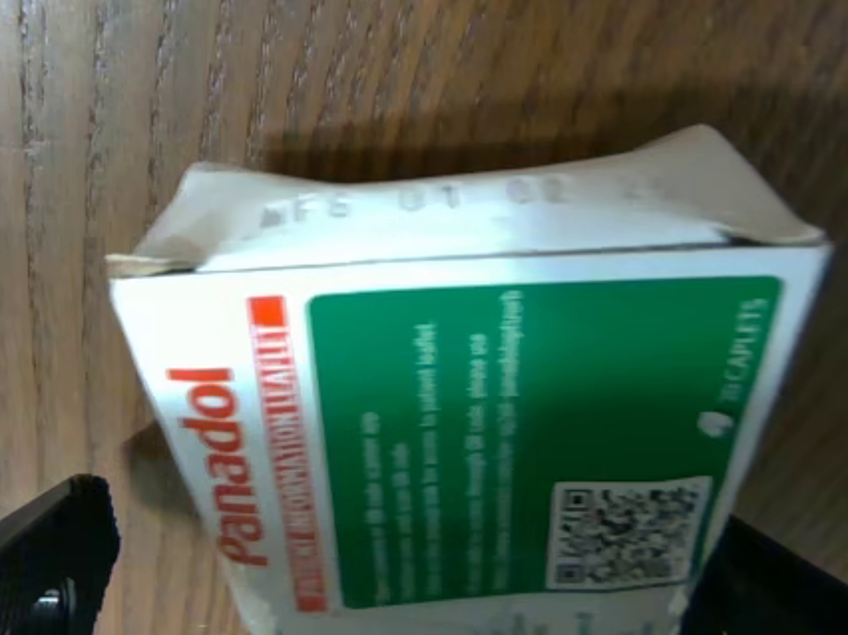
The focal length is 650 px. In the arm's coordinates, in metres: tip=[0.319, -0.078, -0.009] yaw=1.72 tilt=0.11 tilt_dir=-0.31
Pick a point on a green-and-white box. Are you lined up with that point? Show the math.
Green-and-white box: at (462, 359)
Spot straight below the gripper: (344, 477)
Offset right in the image ~ 0.011 m
Offset up in the image ~ 0.045 m
Image right, in the arm's axes = (cos(yaw), sin(yaw)) = (cos(1.72), sin(1.72)) = (-0.149, 0.989)
Image up, in the arm's axes = (-sin(yaw), cos(yaw)) = (-0.989, -0.149)
Move = offset right * image right + offset up * image up = 0.011 * (-0.149, 0.989) + 0.045 * (-0.989, -0.149) = (-0.046, 0.004) m
New position = tip + move = (0.319, -0.078) + (-0.046, 0.004) = (0.273, -0.074) m
Distance to move = sqrt((-0.046)**2 + 0.004**2) = 0.046 m
Lined up (within 0.02 m)? 0.046 >= 0.02, so no
